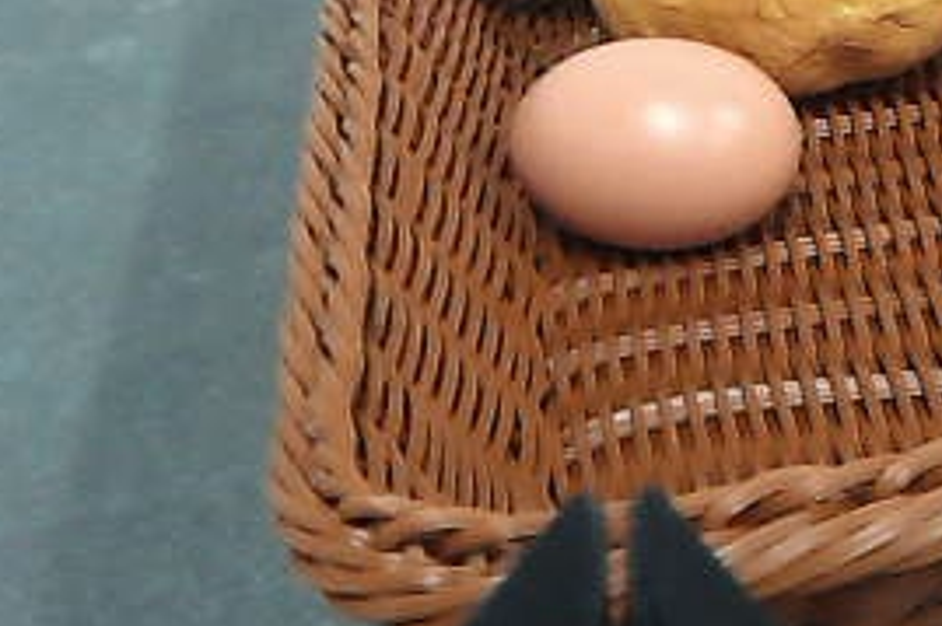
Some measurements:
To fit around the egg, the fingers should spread 59 millimeters.
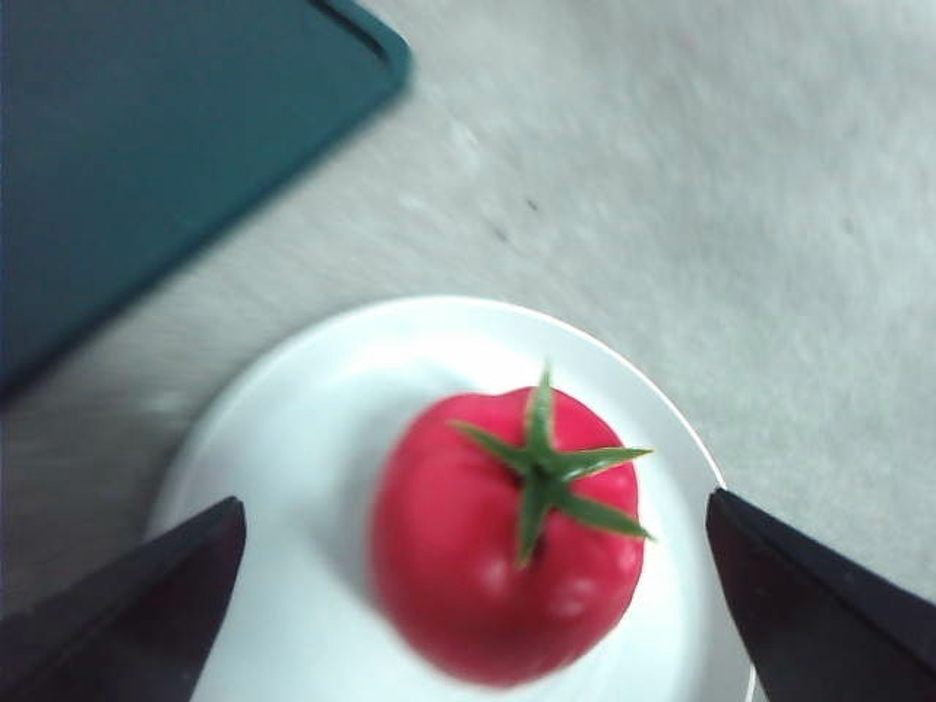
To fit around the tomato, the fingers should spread 75 millimeters.
